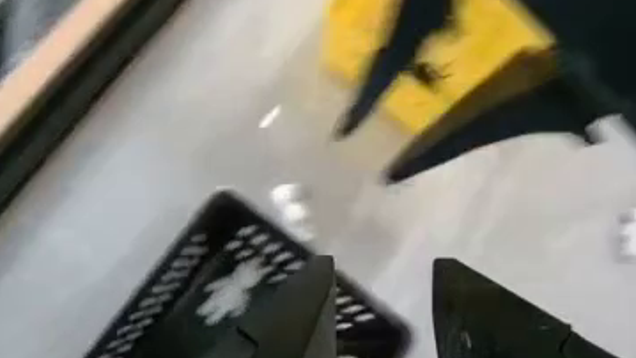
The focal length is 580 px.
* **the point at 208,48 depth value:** 32.7 centimetres.
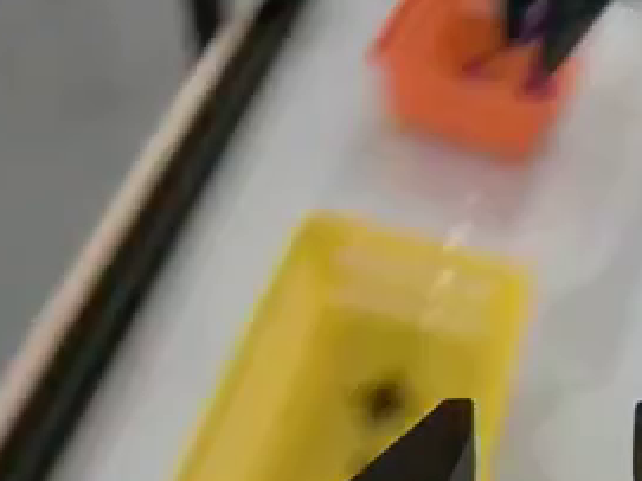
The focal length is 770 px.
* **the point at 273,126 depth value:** 49.2 centimetres.
